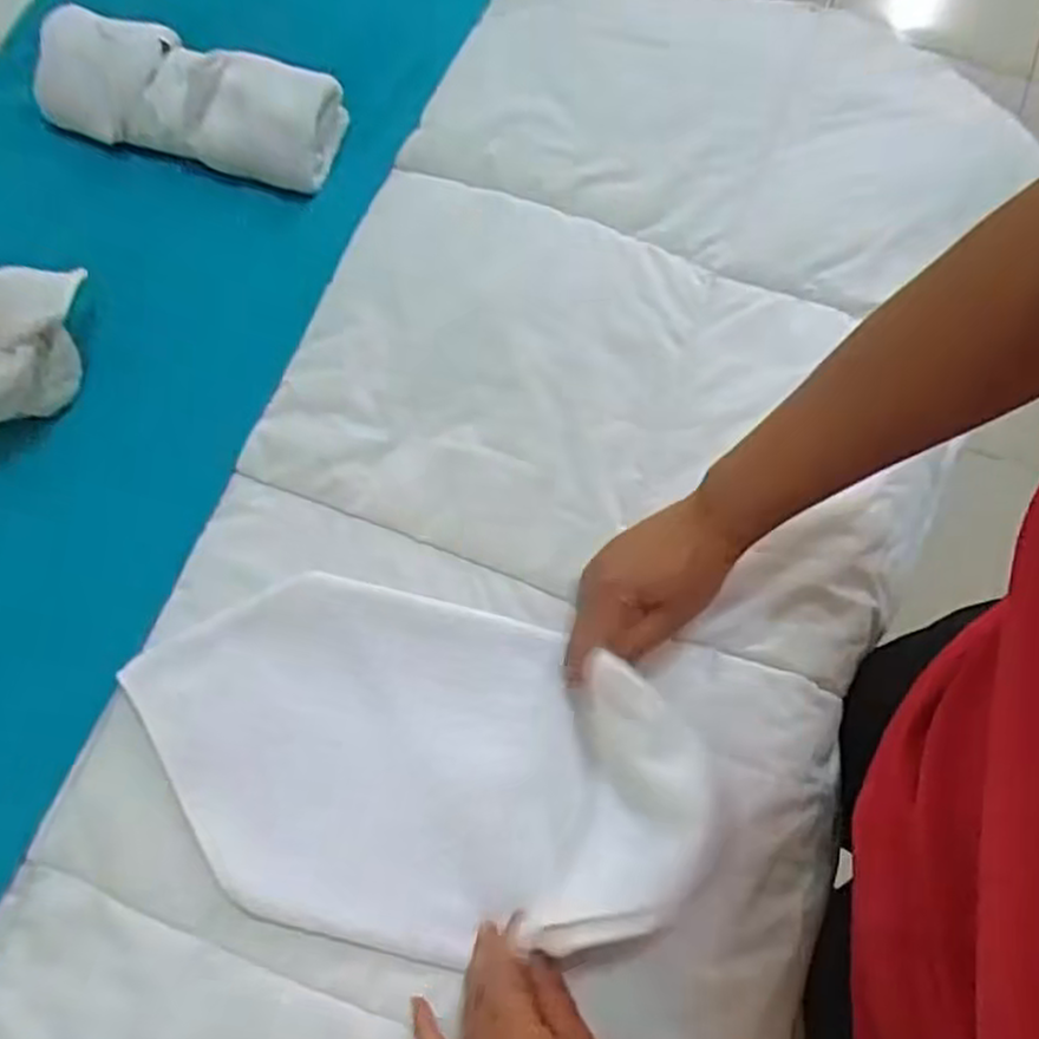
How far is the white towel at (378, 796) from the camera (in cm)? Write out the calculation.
Endpoints: (116, 675), (715, 823)
Real span ~ 37.1 cm
Span in pixels = sqrt((715 - 116)**2 + (823 - 675)**2) = 617 px
Focal length ~ 840 px
Depth = focal length * real span / span in pixels = 840 * 37.1 / 617 = 50.5 cm
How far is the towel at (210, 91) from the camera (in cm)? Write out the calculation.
Endpoints: (36, 57), (344, 138)
Real span ~ 24.3 cm
Span in pixels = sqrt((344 - 36)**2 + (138 - 57)**2) = 318 px
Depth = focal length * real span / span in pixels = 840 * 24.3 / 318 = 64.2 cm
